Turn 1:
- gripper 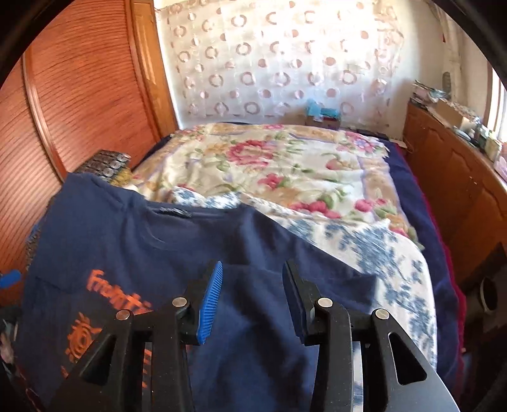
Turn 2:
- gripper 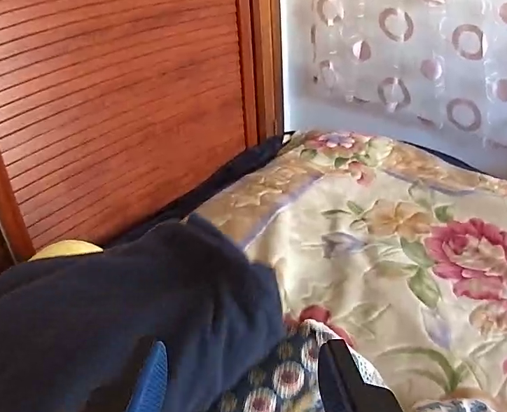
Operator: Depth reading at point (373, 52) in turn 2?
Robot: 168.7cm
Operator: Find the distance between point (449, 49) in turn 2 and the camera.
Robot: 148.6cm
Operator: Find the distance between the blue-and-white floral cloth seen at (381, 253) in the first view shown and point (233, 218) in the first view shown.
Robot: 16.6cm
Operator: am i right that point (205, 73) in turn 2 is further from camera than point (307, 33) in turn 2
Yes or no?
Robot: no
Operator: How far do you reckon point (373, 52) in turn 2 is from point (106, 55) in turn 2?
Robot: 123.6cm
